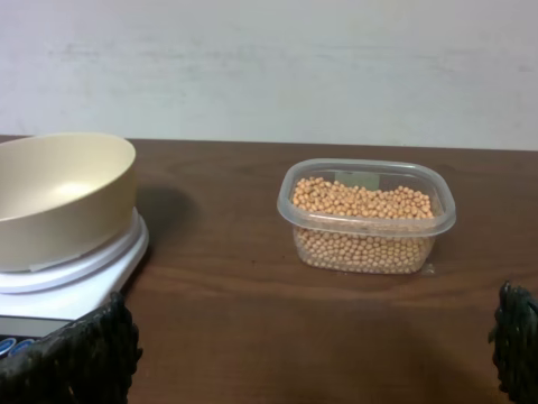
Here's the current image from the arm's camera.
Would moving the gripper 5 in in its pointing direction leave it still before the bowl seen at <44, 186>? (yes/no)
Yes.
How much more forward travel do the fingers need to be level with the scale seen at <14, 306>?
Estimated 5.9 in.
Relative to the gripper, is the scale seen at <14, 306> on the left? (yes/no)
Yes.
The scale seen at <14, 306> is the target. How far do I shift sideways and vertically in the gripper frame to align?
Shift 9.2 in left and 4.8 in down.
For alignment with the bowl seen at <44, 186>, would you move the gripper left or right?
For the bowl seen at <44, 186>, it's left.
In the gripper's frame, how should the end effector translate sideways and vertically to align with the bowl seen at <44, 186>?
It's 10.9 in left and 2.8 in down in the gripper's frame.
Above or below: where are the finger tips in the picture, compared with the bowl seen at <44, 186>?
In the picture, the finger tips are below the bowl seen at <44, 186>.
